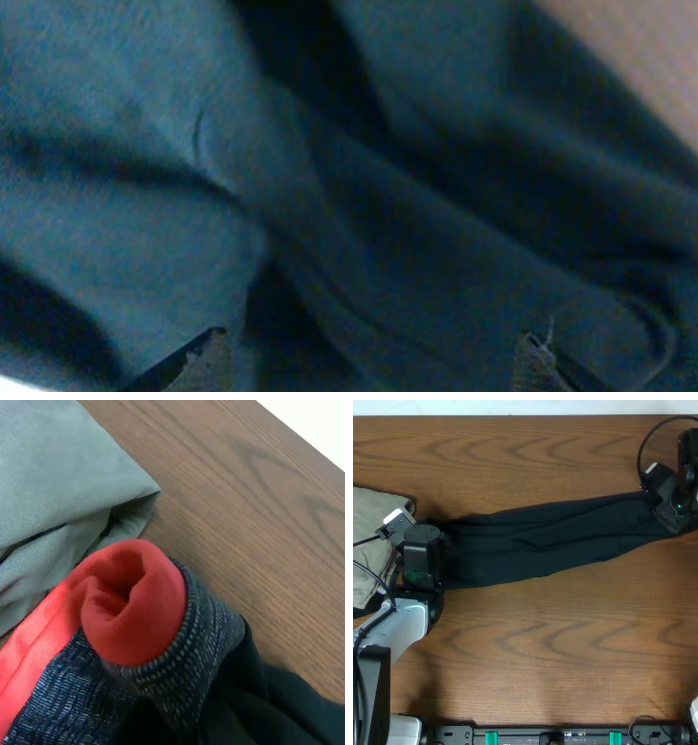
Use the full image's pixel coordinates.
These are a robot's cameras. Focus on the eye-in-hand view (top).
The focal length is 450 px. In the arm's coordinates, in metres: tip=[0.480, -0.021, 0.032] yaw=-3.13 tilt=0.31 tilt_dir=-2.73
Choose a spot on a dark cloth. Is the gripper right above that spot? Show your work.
Dark cloth: at (391, 204)
Spot straight below the gripper: (333, 278)
Error right in the image ≈ 0.017 m
Error up in the image ≈ 0.022 m
Image right, in the arm's axes = (cos(yaw), sin(yaw)) = (cos(-3.13), sin(-3.13)) = (-1.000, -0.012)
Image up, in the arm's axes = (-sin(yaw), cos(yaw)) = (0.012, -1.000)
Move = error right × image right + error up × image up = 0.017 × (-1.000, -0.012) + 0.022 × (0.012, -1.000) = (-0.017, -0.022) m
Target = tip + move = (0.480, -0.021) + (-0.017, -0.022) = (0.463, -0.043) m
Length of the move = √((-0.017)² + (-0.022)²) = 0.028 m
Lined up (within 0.02 m)? 0.028 ≥ 0.02, so no
